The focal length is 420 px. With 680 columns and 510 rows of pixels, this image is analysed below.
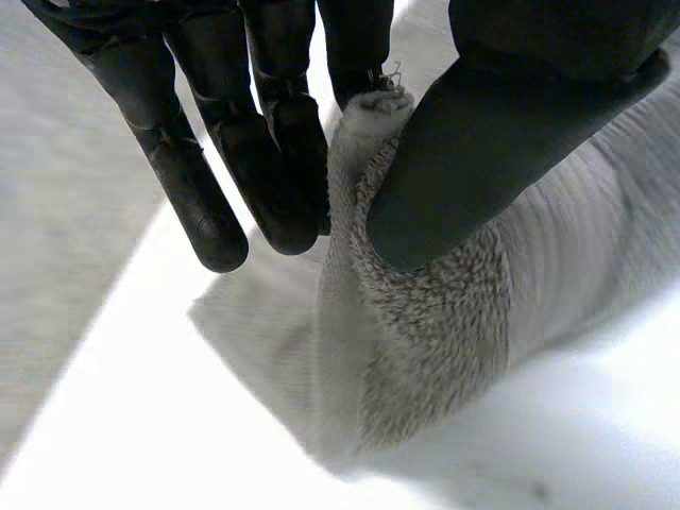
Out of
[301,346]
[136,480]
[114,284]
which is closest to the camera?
[301,346]

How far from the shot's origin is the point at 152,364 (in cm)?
42.7

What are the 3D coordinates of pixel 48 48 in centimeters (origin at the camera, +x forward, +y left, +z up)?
(52.5, 37.1, 26.7)

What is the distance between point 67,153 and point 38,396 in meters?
0.32

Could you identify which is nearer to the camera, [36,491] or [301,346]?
[301,346]

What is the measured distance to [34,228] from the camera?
1.735 ft

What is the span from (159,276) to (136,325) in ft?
0.22

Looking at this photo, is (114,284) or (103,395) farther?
(114,284)

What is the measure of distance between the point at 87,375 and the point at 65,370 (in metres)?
0.08

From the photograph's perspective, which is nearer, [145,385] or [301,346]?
[301,346]

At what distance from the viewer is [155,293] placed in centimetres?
50.4

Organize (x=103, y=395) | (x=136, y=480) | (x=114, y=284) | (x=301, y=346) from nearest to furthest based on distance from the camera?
(x=301, y=346)
(x=136, y=480)
(x=103, y=395)
(x=114, y=284)

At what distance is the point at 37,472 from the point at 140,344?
18.7cm

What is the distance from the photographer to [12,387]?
526mm

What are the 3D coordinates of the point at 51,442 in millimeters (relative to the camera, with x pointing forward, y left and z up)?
(480, 336, -214)

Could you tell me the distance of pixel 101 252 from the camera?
584 millimetres

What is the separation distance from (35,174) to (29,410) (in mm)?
306

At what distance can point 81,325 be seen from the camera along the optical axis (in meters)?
0.57

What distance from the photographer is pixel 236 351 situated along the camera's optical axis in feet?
1.00

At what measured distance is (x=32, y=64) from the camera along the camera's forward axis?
515mm

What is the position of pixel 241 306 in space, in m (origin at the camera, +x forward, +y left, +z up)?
(0.321, 0.076, -0.037)

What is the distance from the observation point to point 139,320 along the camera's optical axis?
0.49 metres

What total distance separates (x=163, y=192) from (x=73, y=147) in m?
0.13
